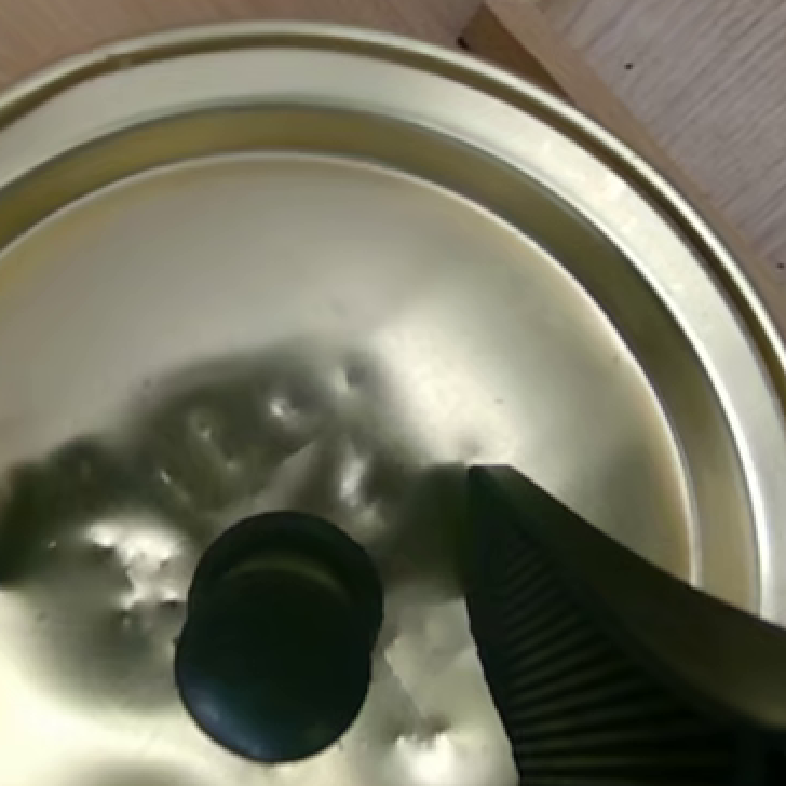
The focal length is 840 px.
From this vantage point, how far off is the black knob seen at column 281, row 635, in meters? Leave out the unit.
0.098
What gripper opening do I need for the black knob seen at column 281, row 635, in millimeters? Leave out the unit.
22
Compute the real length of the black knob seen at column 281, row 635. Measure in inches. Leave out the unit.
1.3
